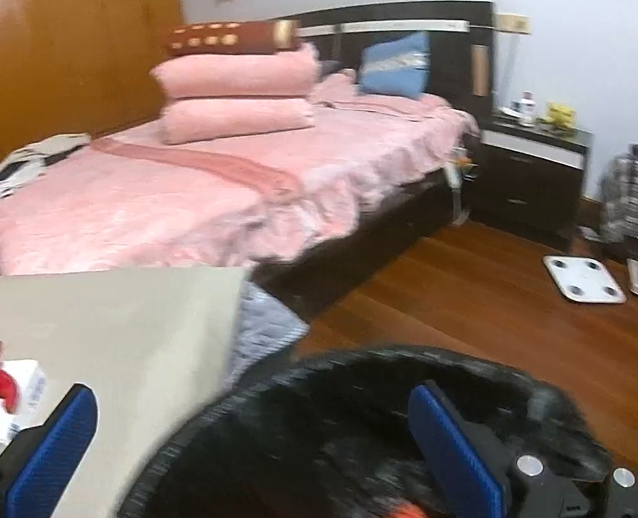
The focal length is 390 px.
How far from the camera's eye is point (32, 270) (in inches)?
24.42

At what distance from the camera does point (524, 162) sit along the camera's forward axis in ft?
4.651

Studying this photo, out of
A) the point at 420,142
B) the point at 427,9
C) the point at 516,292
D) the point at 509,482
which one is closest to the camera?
the point at 509,482

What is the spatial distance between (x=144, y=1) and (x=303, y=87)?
2.612 m

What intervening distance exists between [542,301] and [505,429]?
1.119 m

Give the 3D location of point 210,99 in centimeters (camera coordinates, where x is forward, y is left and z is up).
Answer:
(133.5, 38.7, 60.4)

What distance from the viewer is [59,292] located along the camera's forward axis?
0.460 m

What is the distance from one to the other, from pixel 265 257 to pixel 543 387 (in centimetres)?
75.9

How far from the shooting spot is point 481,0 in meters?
1.500

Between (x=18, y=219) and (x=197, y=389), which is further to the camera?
(x=18, y=219)

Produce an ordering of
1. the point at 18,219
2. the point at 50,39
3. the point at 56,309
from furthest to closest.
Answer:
the point at 50,39
the point at 18,219
the point at 56,309

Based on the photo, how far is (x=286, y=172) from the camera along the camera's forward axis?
1019 millimetres

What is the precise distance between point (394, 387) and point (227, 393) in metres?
0.141

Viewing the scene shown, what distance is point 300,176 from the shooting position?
101.0 cm

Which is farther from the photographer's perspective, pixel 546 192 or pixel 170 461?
pixel 546 192

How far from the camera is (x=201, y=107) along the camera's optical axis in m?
1.329

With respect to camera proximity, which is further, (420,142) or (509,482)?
(420,142)

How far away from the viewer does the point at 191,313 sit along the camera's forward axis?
1.371 ft

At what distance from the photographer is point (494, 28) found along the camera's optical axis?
1.513 m

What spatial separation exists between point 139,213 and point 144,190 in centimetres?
16.8

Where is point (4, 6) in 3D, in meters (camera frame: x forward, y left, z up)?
(1.776, 2.289, 2.048)

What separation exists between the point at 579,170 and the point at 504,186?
360mm

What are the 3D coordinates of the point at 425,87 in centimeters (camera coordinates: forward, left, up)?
(182.3, -57.5, 87.7)
